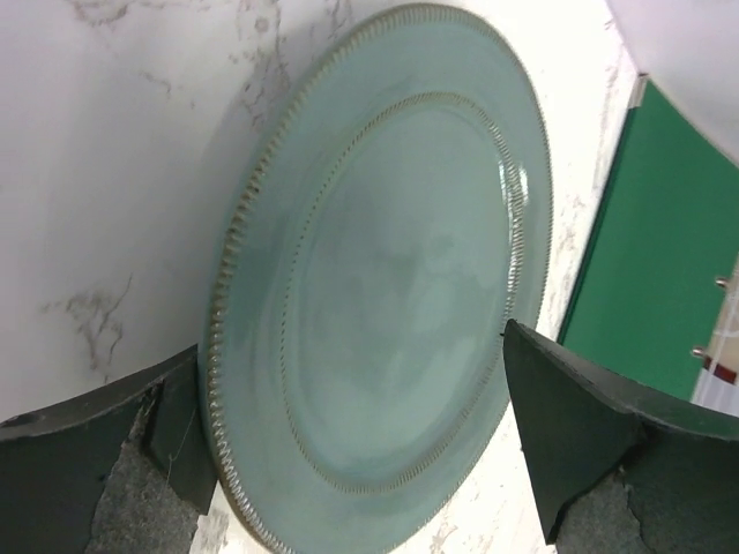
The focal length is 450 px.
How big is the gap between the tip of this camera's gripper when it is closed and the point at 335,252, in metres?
0.033

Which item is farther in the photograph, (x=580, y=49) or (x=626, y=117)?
(x=626, y=117)

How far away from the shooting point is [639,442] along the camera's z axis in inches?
2.79

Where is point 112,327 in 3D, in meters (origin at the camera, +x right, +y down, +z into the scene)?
(-0.072, 0.013, 0.123)

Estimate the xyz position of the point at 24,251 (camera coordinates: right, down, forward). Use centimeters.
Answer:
(-8.2, -0.7, 10.5)

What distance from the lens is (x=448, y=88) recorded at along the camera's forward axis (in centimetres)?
17.4

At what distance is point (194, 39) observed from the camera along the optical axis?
12.0 centimetres

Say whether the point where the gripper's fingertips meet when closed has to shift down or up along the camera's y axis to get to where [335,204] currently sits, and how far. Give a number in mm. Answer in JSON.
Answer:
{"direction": "up", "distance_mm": 44}

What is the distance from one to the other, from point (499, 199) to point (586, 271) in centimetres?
17.1

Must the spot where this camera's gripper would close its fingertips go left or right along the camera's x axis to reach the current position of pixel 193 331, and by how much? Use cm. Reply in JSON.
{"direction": "left", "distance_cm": 5.5}

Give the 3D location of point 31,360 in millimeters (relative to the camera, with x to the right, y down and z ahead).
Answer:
(-86, 20, 111)

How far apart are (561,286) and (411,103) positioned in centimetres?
23.4

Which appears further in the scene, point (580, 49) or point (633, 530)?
point (580, 49)

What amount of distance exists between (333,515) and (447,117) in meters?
0.166

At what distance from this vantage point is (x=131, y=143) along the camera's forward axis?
11.5 centimetres

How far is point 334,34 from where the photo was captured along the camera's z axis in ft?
0.494

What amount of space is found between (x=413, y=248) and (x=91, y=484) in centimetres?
14.3

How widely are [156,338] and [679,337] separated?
0.509m

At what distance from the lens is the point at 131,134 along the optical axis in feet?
0.377

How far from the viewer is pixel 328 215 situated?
15.4 centimetres

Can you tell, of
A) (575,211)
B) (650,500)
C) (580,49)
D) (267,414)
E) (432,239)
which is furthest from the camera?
(575,211)

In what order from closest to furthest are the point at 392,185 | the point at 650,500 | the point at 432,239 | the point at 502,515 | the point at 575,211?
the point at 650,500 → the point at 392,185 → the point at 432,239 → the point at 575,211 → the point at 502,515

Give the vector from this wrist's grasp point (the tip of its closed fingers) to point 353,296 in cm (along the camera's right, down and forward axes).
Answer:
(-0.7, -1.2, 2.3)

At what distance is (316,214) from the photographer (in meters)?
0.149

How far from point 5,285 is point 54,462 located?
2.45 inches

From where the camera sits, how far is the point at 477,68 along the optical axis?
180 millimetres
